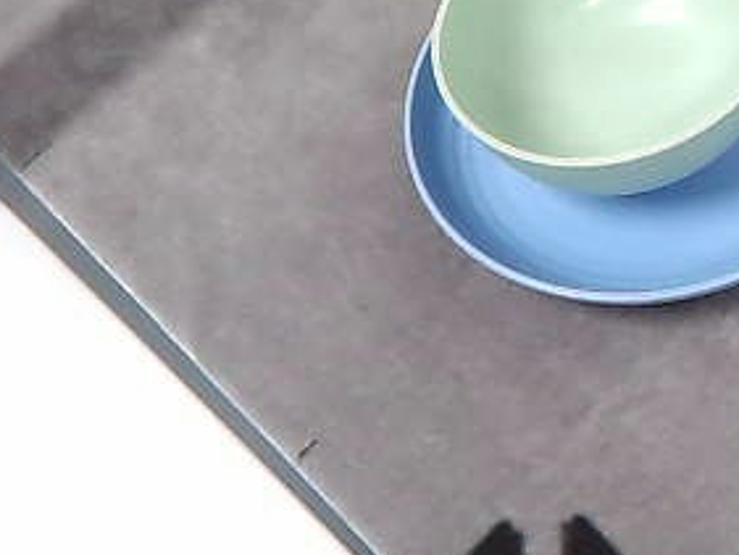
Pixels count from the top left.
Input: which one is more distant the spot at pixel (53, 88) or the bowl @ (614, 32)
Output: the spot at pixel (53, 88)
Input: Depth estimate for the spot at pixel (88, 461), please. No need to be exact.
Output: 487 millimetres
Input: I want to know how far the spot at pixel (117, 432) is from the camera. No need to be exact.
Output: 488 millimetres
